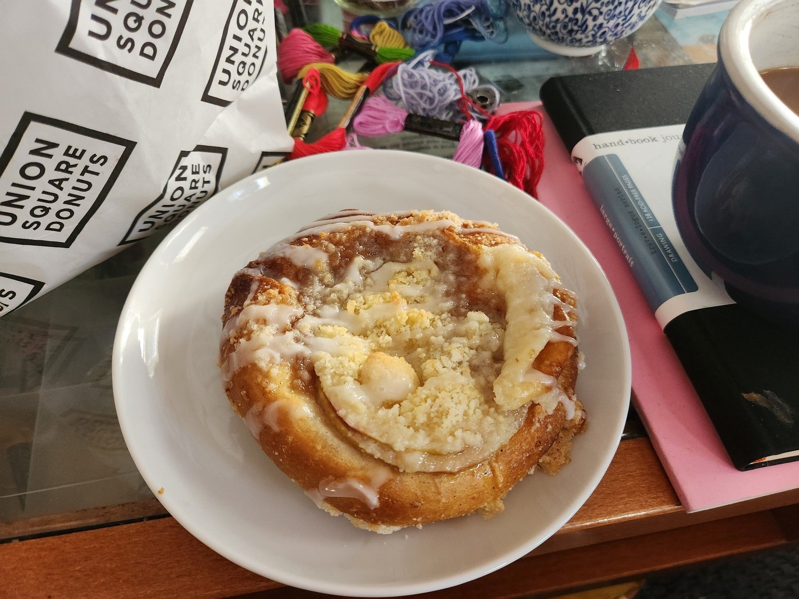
> Tell me if the yellow embroidery floss seen at (336, 79) is nearer to the camera than 51 centimetres. (yes/no)
Yes
> Could you estimate how far the pink embroidery floss seen at (299, 53) is from the camera? In cm, please.
34.1 centimetres
> Please tell me the depth of the golden brown pastry crust seen at (326, 440) as seen from the camera. In cm, please.
21.1 centimetres
> Give me the depth of the spot at (458, 42). In cm, please.
35.8 centimetres
